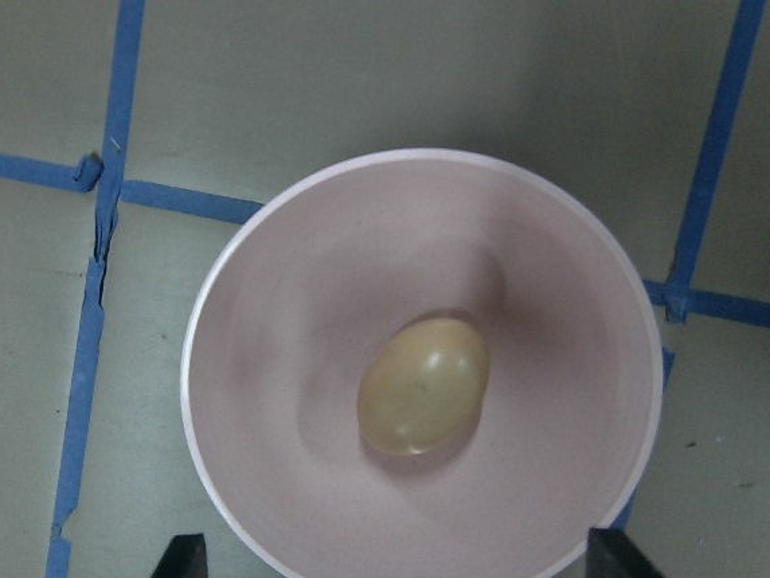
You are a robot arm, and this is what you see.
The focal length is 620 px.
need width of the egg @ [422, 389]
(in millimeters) 46 mm
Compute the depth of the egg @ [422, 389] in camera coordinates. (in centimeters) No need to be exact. 22 cm
